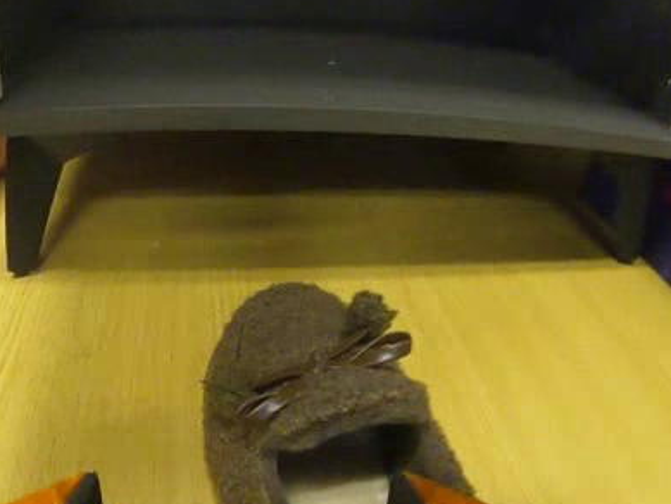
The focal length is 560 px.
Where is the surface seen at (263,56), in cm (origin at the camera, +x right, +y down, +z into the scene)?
(-4.4, -14.8, 34.3)

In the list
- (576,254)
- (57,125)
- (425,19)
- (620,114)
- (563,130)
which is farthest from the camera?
(425,19)

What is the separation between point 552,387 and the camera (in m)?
0.285

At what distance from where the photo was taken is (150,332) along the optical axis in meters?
0.279

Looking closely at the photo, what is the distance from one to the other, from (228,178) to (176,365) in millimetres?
216

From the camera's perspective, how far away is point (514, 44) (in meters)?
0.549

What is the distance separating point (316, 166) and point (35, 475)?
36.0cm

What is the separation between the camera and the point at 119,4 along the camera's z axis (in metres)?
0.437

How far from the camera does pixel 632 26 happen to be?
0.379 metres

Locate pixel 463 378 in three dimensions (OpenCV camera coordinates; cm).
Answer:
(7.0, 7.6, 28.4)

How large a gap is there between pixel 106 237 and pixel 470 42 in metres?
0.404

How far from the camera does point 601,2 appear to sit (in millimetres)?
413

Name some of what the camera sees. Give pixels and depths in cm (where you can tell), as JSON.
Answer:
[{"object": "shoe cabinet", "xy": [332, 85], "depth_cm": 29.8}, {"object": "brown fuzzy shoe", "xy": [295, 392]}]

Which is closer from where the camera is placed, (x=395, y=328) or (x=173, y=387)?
(x=173, y=387)

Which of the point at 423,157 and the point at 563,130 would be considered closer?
the point at 563,130

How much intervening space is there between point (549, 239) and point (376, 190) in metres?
0.151

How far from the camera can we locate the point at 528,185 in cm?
51.1

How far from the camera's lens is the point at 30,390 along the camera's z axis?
0.750 feet
